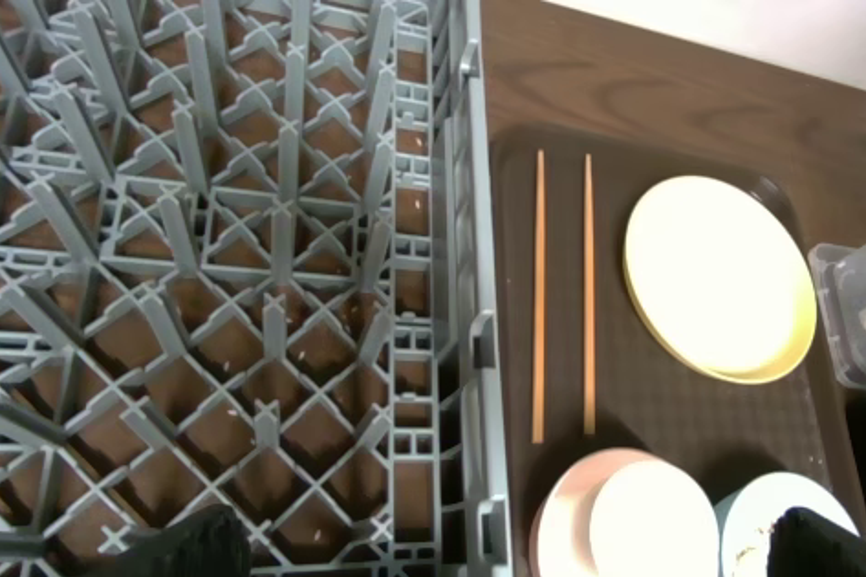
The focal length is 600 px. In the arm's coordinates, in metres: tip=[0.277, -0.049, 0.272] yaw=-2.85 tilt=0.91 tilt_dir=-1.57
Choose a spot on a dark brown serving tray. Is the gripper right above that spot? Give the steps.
Dark brown serving tray: pixel (735, 431)
Spot straight below the gripper: (335, 568)
Gap right in the picture ≈ 0.290 m
Gap up in the picture ≈ 0.102 m
Picture right, in the arm's axes = (cos(yaw), sin(yaw)) = (cos(-2.85), sin(-2.85)) = (-0.958, -0.287)
Picture up, in the arm's axes = (-sin(yaw), cos(yaw)) = (0.287, -0.958)
Move = gap right × picture right + gap up × picture up = 0.290 × (-0.958, -0.287) + 0.102 × (0.287, -0.958) = (-0.249, -0.181) m
Target = tip + move = (0.277, -0.049) + (-0.249, -0.181) = (0.028, -0.230) m
Length of the move = √((-0.249)² + (-0.181)²) = 0.308 m
Lined up (within 0.02 m)? 0.308 ≥ 0.02, so no
